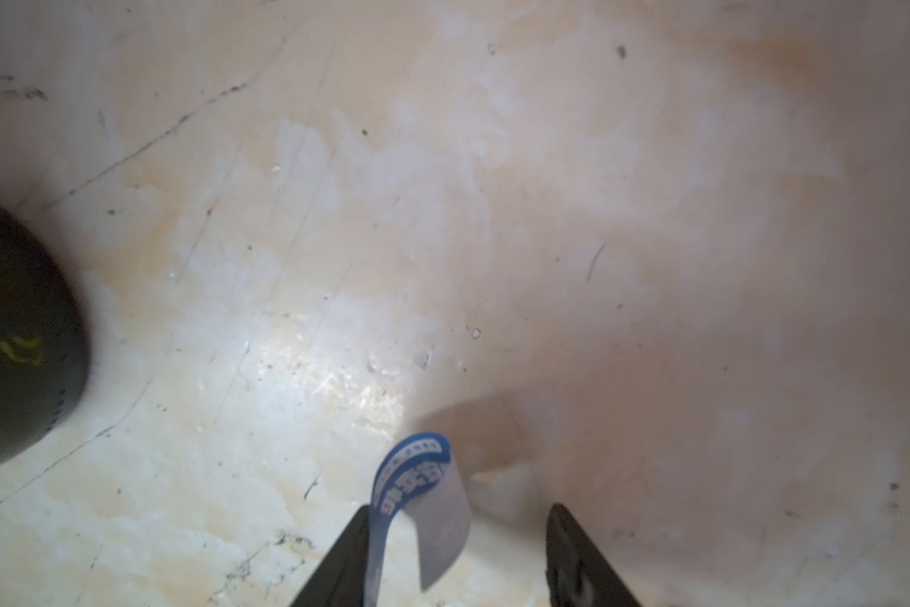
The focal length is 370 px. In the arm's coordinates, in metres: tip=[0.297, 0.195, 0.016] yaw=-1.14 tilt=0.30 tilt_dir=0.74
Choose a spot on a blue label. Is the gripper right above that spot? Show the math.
Blue label: at (417, 493)
Spot straight below the gripper: (459, 528)
Error right in the image ≈ -0.009 m
Error up in the image ≈ 0.011 m
Image right, in the arm's axes = (cos(yaw), sin(yaw)) = (cos(-1.14), sin(-1.14)) = (0.418, -0.909)
Image up, in the arm's axes = (-sin(yaw), cos(yaw)) = (0.909, 0.418)
Move = error right × image right + error up × image up = -0.009 × (0.418, -0.909) + 0.011 × (0.909, 0.418) = (0.006, 0.013) m
New position = tip + move = (0.297, 0.195) + (0.006, 0.013) = (0.303, 0.208) m
Distance to move = √(0.006² + 0.013²) = 0.014 m
Lined up (within 0.02 m)? 0.014 < 0.02, so yes
